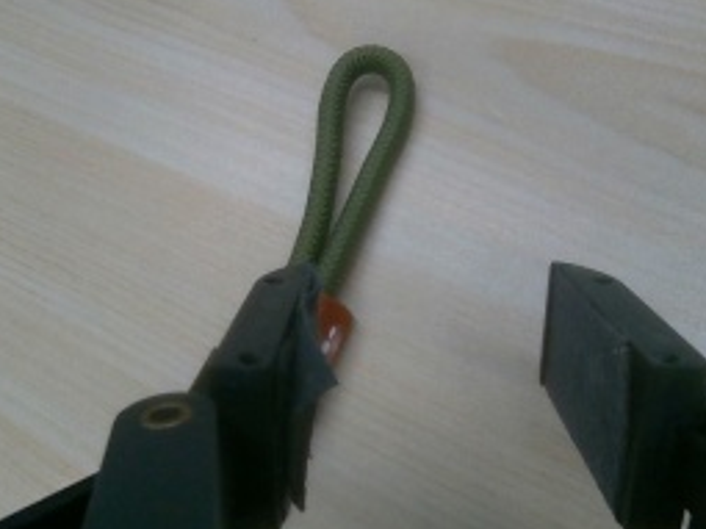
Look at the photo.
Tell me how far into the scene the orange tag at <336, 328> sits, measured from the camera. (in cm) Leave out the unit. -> 14.5
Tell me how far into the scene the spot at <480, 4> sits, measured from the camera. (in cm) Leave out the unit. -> 16.6
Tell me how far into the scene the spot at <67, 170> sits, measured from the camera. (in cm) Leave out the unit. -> 18.6
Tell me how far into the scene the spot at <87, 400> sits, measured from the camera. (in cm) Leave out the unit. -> 16.2
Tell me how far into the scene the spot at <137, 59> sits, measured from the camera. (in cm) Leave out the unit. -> 19.2
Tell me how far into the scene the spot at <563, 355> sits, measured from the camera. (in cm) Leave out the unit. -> 9.3
